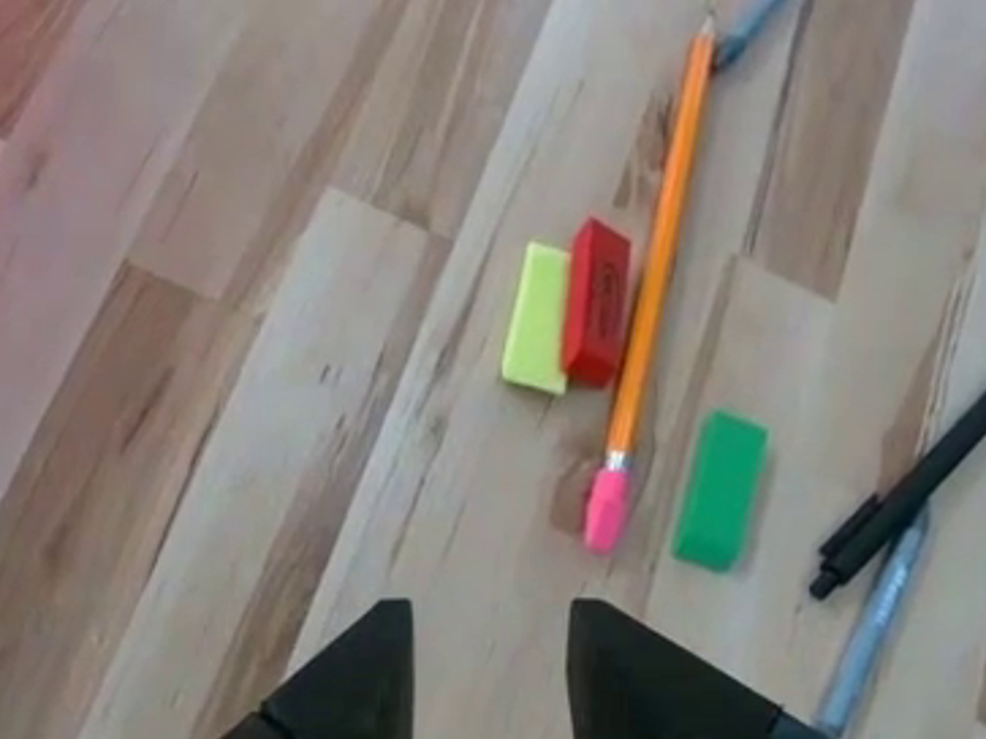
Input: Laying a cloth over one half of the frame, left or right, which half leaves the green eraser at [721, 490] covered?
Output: right
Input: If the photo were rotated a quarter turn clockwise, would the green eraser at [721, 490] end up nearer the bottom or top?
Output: bottom
